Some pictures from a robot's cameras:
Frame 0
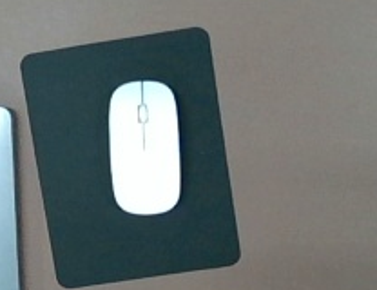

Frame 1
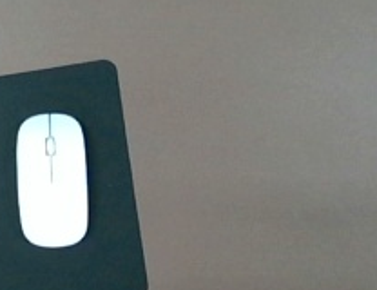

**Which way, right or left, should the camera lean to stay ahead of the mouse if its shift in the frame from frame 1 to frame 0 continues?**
Right

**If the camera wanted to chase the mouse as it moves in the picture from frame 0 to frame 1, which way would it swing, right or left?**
Left

